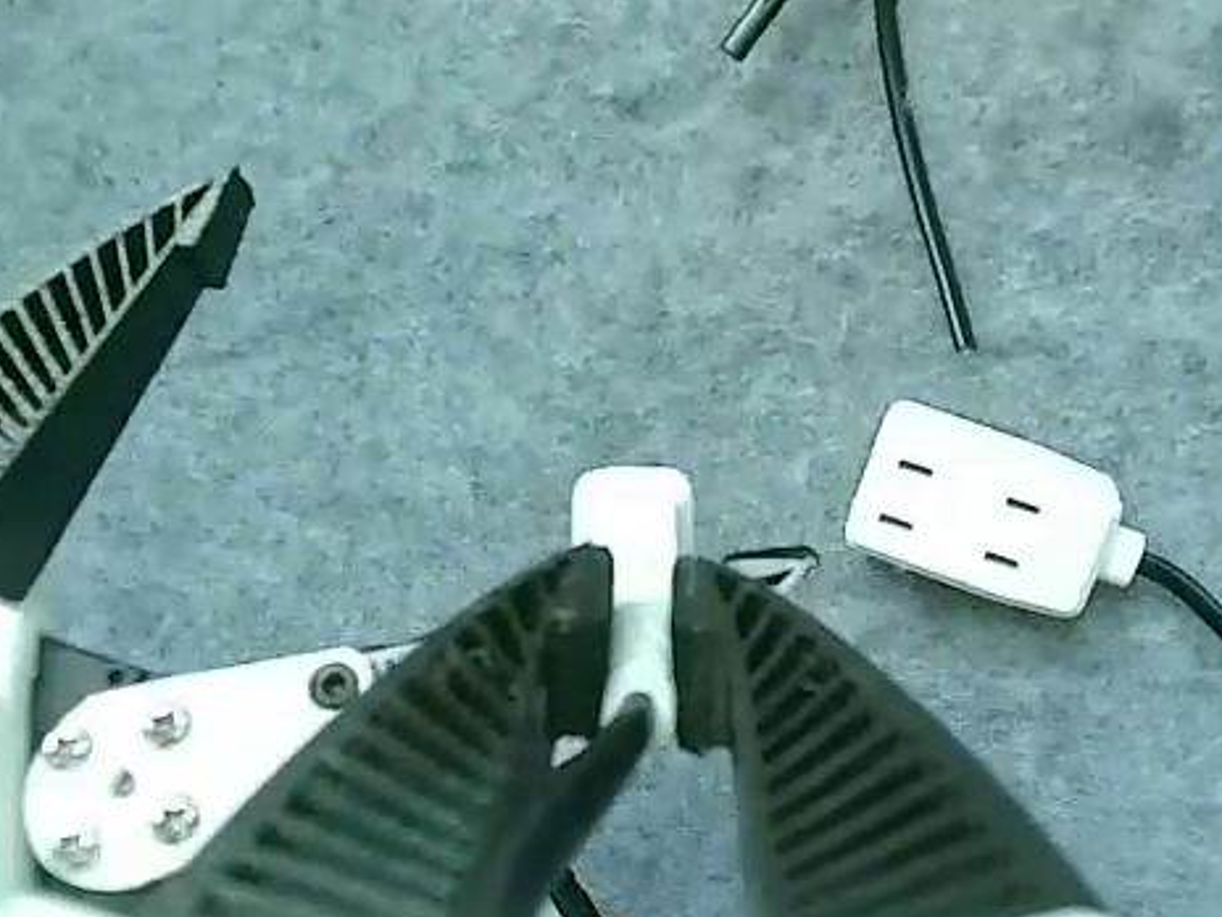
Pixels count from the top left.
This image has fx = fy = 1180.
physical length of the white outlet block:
2.2 inches
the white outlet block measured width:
1.2 inches
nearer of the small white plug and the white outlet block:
the small white plug
